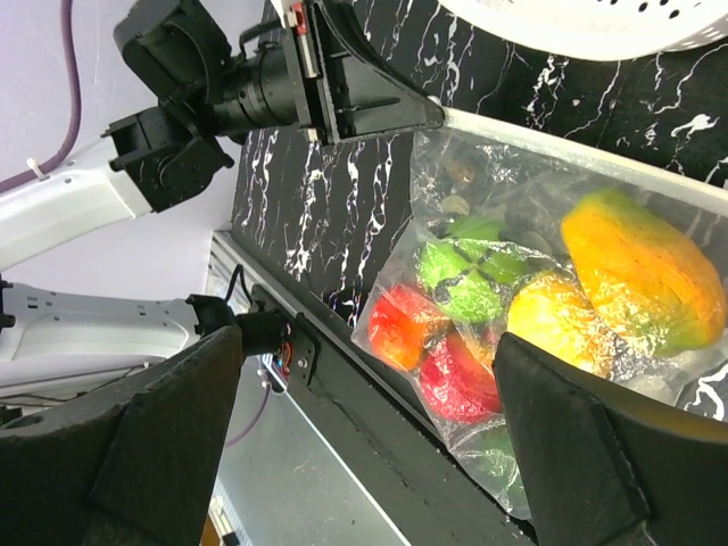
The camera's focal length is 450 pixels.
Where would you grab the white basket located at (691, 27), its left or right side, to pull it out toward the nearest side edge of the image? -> Right.
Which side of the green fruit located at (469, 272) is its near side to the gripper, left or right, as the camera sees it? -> Left.
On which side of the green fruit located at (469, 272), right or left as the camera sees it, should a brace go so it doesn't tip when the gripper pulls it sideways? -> Left.
